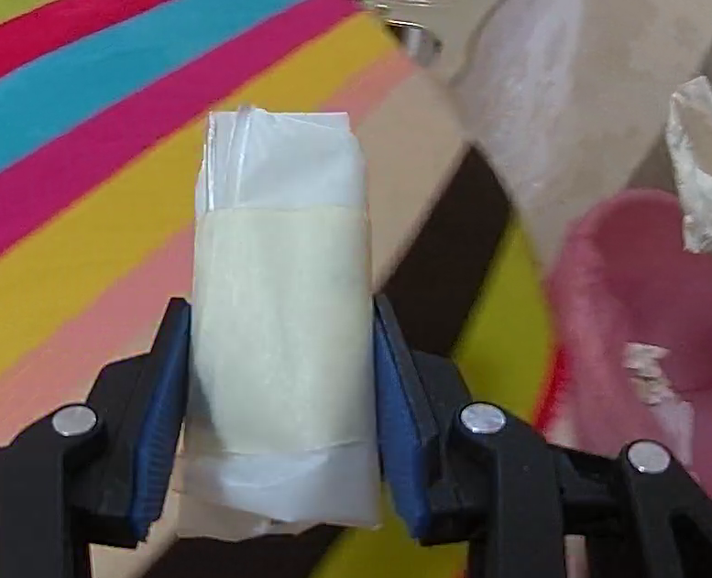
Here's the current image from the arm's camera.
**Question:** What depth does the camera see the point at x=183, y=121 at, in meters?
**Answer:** 0.28 meters

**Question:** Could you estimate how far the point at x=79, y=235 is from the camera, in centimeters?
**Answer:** 22 centimeters

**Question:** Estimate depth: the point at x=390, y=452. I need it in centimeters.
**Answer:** 9 centimeters

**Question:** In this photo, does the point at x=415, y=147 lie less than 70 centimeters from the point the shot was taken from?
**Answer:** yes

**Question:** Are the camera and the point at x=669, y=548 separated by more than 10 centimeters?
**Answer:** no

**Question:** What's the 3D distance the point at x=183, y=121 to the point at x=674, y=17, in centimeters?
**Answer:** 48 centimeters

